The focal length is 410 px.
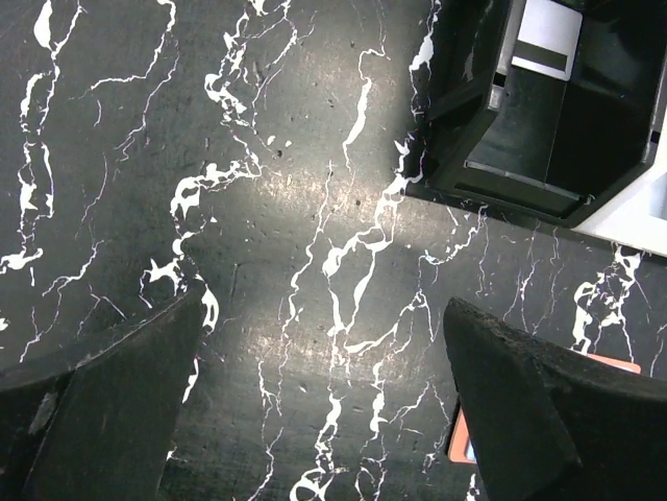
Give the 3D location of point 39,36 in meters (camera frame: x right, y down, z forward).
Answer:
(-0.169, -0.128, 0.238)

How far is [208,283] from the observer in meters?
0.268

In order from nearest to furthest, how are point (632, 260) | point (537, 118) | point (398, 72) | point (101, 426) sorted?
point (101, 426)
point (398, 72)
point (537, 118)
point (632, 260)

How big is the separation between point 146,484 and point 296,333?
0.180 metres

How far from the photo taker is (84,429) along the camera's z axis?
7.9 cm

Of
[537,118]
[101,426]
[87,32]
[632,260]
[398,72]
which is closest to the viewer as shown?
[101,426]

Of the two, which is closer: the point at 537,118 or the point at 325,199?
the point at 325,199

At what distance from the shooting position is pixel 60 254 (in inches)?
9.76

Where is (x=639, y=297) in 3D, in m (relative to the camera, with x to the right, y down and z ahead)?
(0.270, 0.038, 0.348)

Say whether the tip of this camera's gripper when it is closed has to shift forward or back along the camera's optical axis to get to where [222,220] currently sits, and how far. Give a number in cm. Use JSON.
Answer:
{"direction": "forward", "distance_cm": 11.9}

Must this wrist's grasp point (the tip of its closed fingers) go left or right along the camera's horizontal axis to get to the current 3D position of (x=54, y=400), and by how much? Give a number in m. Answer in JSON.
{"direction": "left", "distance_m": 0.045}

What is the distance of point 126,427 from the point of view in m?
0.095

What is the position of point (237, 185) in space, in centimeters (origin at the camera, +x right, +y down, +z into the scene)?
(-5.8, -4.5, 26.8)

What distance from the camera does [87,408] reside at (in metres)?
0.079

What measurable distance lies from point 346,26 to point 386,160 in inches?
3.71

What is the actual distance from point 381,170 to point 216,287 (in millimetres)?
140

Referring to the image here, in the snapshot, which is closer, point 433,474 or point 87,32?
point 87,32

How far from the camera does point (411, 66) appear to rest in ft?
0.951

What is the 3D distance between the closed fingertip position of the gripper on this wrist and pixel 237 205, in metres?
0.142

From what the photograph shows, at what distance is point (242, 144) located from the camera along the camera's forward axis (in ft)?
0.878

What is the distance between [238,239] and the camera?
271 mm

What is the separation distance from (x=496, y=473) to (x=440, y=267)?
0.211m

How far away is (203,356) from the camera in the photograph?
27.1cm

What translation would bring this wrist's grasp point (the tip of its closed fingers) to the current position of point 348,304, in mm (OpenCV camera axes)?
(18, 17, 141)

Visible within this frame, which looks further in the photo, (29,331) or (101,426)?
(29,331)

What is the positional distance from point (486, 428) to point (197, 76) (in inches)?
9.92

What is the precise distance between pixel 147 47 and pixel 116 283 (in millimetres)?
148
